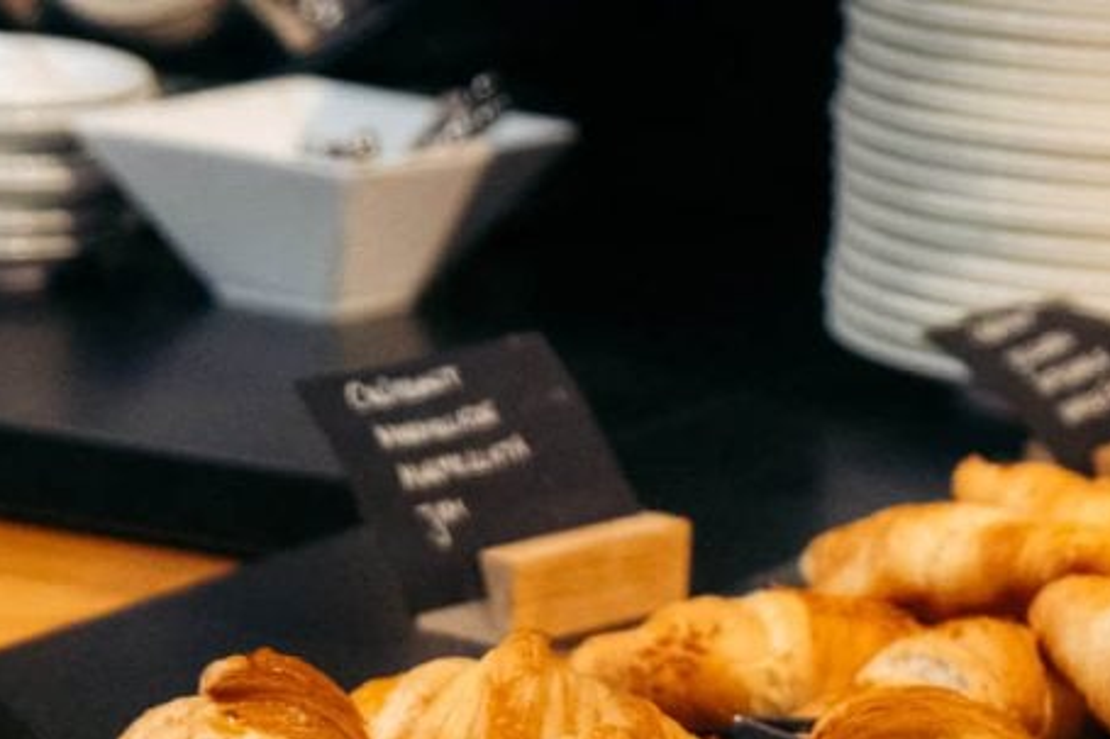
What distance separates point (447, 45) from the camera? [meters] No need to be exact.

2.0 m

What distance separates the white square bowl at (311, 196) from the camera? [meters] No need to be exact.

1.8 m

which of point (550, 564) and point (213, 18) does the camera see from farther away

point (213, 18)

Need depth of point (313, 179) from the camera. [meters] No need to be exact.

1.8 m

